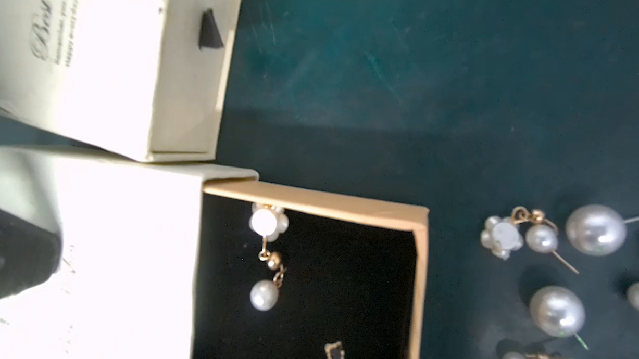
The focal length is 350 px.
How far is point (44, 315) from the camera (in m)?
0.118
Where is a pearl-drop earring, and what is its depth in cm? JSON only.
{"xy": [594, 225], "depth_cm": 10.0}
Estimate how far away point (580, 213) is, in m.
0.103
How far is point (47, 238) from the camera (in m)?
0.110
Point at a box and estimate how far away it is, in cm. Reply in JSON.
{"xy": [97, 8], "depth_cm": 10.2}
